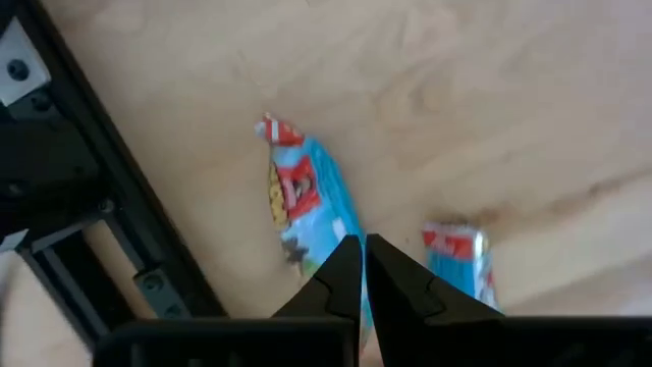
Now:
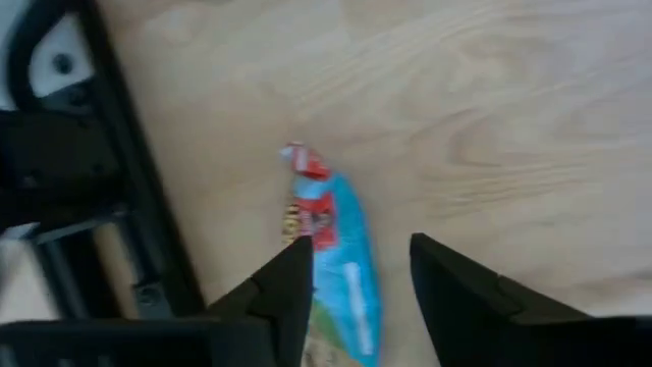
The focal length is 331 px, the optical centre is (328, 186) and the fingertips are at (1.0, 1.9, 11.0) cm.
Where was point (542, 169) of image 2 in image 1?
[498, 108]
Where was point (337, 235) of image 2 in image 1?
[319, 196]
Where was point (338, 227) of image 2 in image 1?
[319, 188]
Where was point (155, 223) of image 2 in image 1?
[144, 214]
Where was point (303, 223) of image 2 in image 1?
[286, 190]
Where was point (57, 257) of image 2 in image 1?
[55, 262]
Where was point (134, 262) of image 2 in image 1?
[132, 253]
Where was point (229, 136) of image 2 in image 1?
[202, 120]
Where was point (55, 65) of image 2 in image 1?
[10, 72]
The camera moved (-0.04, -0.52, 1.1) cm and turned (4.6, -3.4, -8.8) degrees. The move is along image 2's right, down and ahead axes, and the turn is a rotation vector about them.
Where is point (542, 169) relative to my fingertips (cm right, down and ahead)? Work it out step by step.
Match in image 1: (498, 108)
Lens distortion: small, but there's too little parallax to triangulate reliably
Depth by eye ≈ 16.0 cm
Right of the camera ≈ 10.5 cm
Down from the camera ≈ -0.8 cm
From the fingertips = (right, down, depth) - fingertips = (10.5, -0.8, 16.0) - (1.0, 1.9, 11.0) = (9.5, -2.7, 5.0) cm
Would closing now pinch that exact spot? no
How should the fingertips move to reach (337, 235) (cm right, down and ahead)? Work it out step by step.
Match in image 1: (319, 196)
Lens distortion: small
Corrected for the turn = (319, 196) rotated by (-4.6, 3.4, 8.8) degrees = (335, 223)
Parallax in y = 223 - 235 = -12 px
Pixels from centre = 223 - 186 = 37 px
Depth = (focal length × move down - pixels from centre × move ahead) / parallax = (331 × (-0.52) - 37 × 1.1) / (-12) = (-172.12 - 40.7) / (-12) = -212.82 / (-12) = 17.7 cm
Right of the camera = (x - centre x) × depth / focal length = (337 - 328) × 17.7 / 331 = 0.5 cm
Down from the camera = (y - centre y) × depth / focal length = (235 - 186) × 17.7 / 331 = 2.6 cm
From the fingertips = (right, down, depth) - fingertips = (0.5, 2.6, 17.7) - (1.0, 1.9, 11.0) = (-0.5, 0.7, 6.7) cm
Would closing now pinch that exact spot? no
